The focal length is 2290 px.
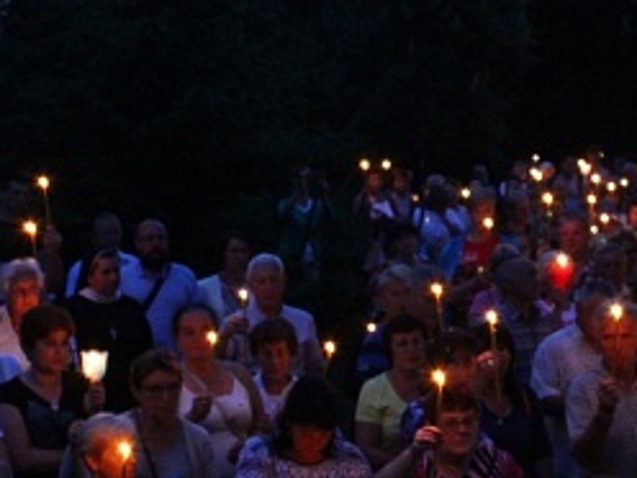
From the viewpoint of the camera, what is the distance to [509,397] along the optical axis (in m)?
8.92

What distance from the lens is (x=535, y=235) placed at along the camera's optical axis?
17.4m

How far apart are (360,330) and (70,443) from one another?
1034 centimetres

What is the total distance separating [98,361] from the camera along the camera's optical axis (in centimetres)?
865

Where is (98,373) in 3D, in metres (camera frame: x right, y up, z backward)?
(-0.83, -0.51, -8.72)

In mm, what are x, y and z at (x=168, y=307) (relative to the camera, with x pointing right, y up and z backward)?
(-809, -368, -12456)

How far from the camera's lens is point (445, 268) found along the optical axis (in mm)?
15714

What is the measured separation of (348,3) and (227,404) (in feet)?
64.4

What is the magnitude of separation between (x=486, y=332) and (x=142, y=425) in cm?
266

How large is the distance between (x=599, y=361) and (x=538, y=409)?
0.58 meters

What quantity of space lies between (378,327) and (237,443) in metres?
1.57

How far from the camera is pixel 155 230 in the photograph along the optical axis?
41.0ft

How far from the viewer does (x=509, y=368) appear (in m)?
9.05

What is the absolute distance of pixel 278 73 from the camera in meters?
18.9

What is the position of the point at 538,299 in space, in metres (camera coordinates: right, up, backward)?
(1.12, -0.31, -11.61)

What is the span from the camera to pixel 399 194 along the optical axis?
835 inches

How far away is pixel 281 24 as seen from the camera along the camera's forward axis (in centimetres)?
2097
